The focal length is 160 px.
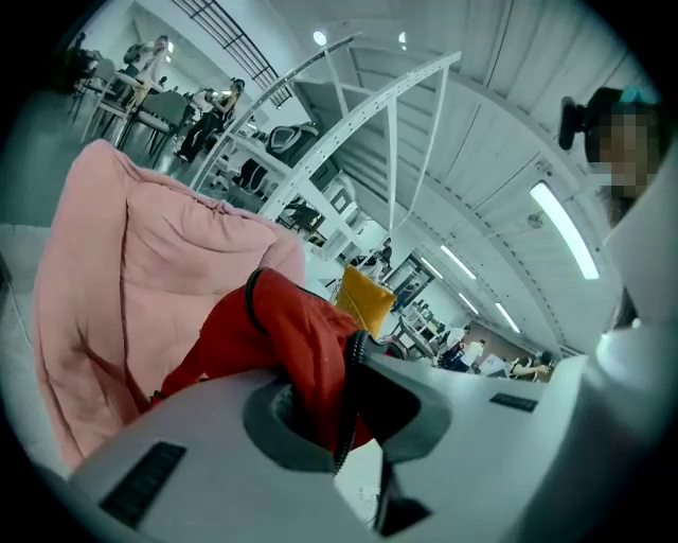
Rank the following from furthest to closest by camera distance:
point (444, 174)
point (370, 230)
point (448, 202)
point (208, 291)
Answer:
point (370, 230) > point (448, 202) > point (444, 174) > point (208, 291)

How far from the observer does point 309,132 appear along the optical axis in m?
0.48

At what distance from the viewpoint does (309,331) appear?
82 mm

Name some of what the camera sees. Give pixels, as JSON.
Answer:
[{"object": "armchair", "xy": [127, 277]}]

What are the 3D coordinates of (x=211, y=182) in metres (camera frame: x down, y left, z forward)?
(-1.423, 2.018, 1.919)

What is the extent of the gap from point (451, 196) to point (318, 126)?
2914 mm

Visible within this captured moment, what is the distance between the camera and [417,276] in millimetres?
3978

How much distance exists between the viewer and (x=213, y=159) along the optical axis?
0.55 m

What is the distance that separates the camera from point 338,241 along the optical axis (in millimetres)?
2379

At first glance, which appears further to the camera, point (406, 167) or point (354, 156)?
point (406, 167)

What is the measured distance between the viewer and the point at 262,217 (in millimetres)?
400

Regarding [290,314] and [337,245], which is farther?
[337,245]

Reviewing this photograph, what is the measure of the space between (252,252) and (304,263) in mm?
196

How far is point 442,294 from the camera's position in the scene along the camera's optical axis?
4018 millimetres

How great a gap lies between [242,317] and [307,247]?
1.50m

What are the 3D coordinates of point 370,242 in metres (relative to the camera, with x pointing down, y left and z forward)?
(-0.667, -0.669, 3.387)

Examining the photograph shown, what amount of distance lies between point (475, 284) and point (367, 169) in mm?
4290

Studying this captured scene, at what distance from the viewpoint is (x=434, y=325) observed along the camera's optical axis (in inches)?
159.70
